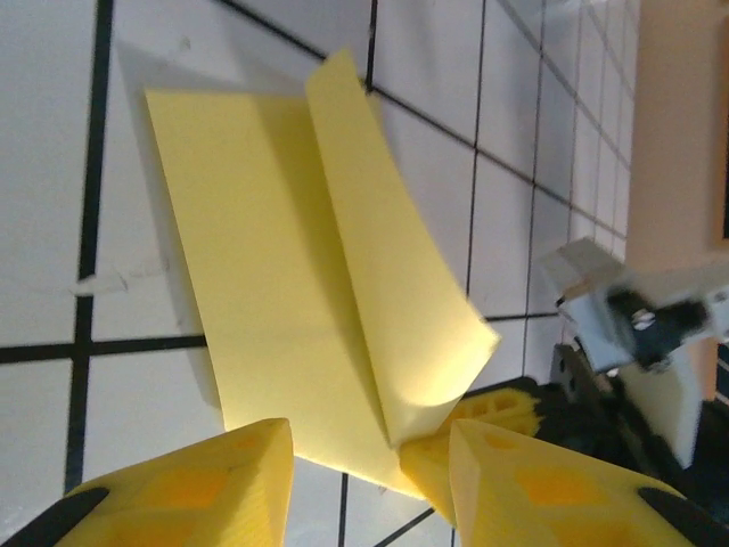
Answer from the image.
Q: Under 20 cm from the camera, the spot at [55, 207]?
A: No
B: Yes
A: B
Q: Under 20 cm from the camera, the spot at [301, 438]?
A: No
B: Yes
A: B
Q: Under 8 cm from the camera, the spot at [595, 278]?
A: No
B: Yes
A: A
Q: Under 9.7 cm from the camera, the spot at [367, 347]?
A: No
B: Yes
A: A
Q: Under 8 cm from the camera, the spot at [568, 282]?
A: Yes
B: No
A: B
Q: Under 7.1 cm from the camera, the spot at [117, 27]?
A: No
B: Yes
A: A
Q: So how far away from us is the spot at [419, 40] in this picture?
A: 21 cm
B: 41 cm
C: 11 cm
A: A
